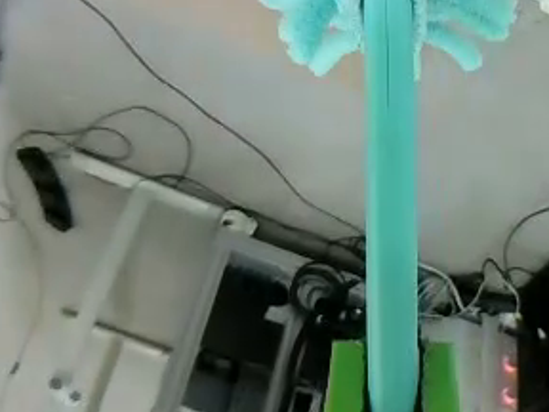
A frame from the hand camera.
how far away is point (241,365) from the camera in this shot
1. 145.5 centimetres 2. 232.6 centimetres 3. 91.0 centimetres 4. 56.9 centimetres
2. 232.6 centimetres
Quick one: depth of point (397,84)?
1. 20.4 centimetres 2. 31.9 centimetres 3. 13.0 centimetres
3. 13.0 centimetres
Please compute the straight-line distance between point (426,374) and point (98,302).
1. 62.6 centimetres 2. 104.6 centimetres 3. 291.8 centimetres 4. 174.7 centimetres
4. 174.7 centimetres
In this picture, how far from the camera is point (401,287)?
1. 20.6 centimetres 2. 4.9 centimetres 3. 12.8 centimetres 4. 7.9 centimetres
3. 12.8 centimetres
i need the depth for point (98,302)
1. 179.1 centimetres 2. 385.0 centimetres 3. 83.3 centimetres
1. 179.1 centimetres
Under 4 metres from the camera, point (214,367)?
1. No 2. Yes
2. Yes
